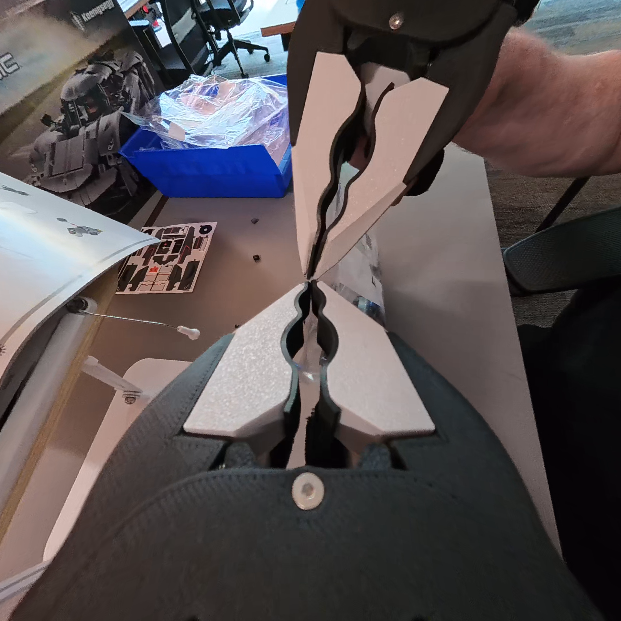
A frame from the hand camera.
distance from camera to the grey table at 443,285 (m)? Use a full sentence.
Looking through the camera, the grey table at 443,285 is about 0.327 m away.
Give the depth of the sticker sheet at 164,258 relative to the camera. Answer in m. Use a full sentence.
Looking through the camera, the sticker sheet at 164,258 is about 0.451 m away.
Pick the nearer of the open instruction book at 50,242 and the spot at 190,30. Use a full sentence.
Of the open instruction book at 50,242 and the spot at 190,30, nearest the camera position is the open instruction book at 50,242.
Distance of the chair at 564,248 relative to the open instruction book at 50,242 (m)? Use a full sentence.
Going straight from the open instruction book at 50,242 to the chair at 564,248 covers 0.499 m.
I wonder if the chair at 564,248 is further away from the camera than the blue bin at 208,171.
no
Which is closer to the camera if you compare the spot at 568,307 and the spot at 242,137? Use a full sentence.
Comparing how far the spot at 568,307 and the spot at 242,137 are from the camera, the nearer is the spot at 568,307.
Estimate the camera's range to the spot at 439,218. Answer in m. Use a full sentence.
The photo places the spot at 439,218 at a depth of 0.377 m.
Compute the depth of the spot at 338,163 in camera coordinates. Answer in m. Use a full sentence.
The photo places the spot at 338,163 at a depth of 0.147 m.
